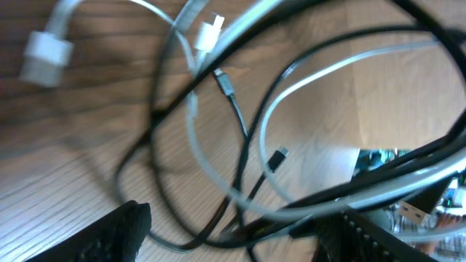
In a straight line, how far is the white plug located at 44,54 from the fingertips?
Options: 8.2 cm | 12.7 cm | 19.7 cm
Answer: 12.7 cm
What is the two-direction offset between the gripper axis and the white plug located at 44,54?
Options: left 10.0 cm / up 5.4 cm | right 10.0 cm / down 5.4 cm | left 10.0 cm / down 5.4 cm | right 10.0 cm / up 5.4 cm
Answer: left 10.0 cm / up 5.4 cm
